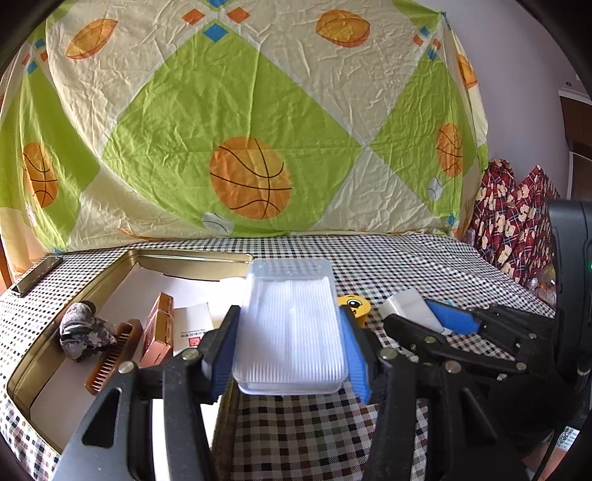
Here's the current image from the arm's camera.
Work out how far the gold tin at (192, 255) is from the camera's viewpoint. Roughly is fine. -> 0.29 metres
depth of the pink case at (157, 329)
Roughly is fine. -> 0.16 metres
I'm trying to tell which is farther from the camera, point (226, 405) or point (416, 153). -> point (416, 153)
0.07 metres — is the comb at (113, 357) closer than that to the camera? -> nope
